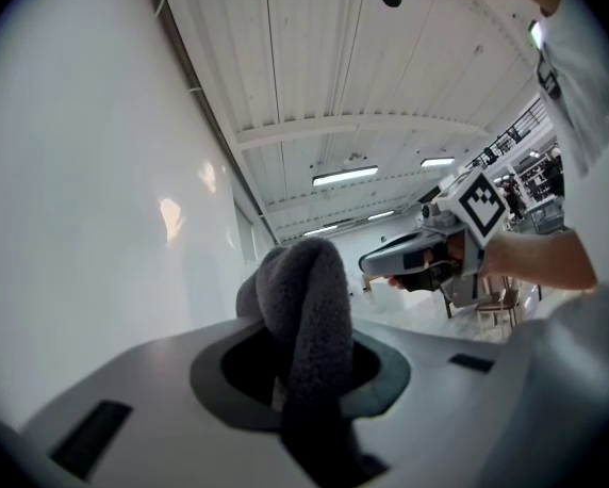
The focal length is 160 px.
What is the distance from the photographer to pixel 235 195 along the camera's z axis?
2069 millimetres

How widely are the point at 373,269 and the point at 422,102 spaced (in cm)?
275.3

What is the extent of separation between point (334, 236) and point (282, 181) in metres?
2.847

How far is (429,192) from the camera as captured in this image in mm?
4680

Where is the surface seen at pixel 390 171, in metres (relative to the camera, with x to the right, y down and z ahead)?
(1.948, -1.623, 3.166)

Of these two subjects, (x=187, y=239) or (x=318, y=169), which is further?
(x=318, y=169)

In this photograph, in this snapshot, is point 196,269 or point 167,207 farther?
point 196,269

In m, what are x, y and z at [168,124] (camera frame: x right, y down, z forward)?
(-0.688, -0.595, 0.530)

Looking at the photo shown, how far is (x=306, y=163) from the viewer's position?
7.460ft

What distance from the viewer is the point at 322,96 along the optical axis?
4.105 ft

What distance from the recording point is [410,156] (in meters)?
2.730

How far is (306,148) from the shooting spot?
6.435 ft

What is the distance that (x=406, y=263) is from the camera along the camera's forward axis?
6.84 inches

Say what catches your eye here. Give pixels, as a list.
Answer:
- cloth (308, 312)

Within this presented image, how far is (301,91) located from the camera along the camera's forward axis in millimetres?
1154

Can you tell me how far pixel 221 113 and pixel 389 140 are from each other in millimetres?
2451

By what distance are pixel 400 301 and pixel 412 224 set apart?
364.5 centimetres

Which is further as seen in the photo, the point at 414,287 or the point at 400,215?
the point at 400,215
